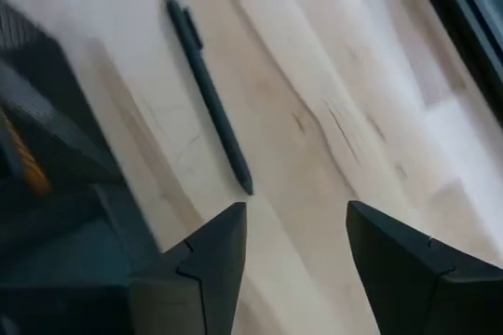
| TCP correction for the pen located at 179,14 (inches) | left 3.0 / up 3.2 |
| forward distance from fingertips along the gripper's axis to the pen located at 179,14 (inches) | 5.3 |
